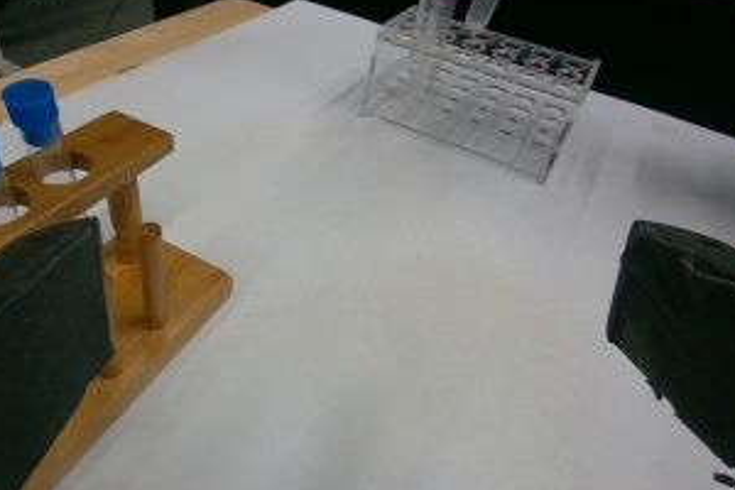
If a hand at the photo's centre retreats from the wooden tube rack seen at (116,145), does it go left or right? right
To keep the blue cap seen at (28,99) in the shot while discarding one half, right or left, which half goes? right
